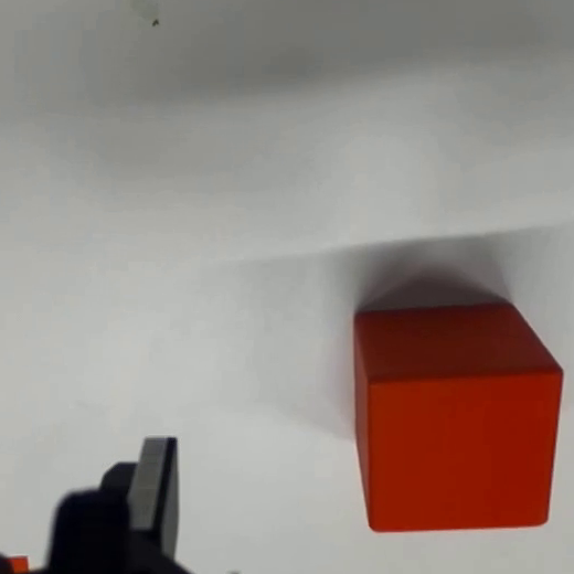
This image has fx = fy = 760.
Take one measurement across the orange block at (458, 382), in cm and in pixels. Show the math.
Actual size ~ 7.0 cm
Endpoints: (456, 301), (462, 528)
Apparent size = sqrt((462 - 456)**2 + (528 - 301)**2) = 227 px
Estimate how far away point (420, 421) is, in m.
0.199
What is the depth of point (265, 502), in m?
0.275
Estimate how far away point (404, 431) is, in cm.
20.1
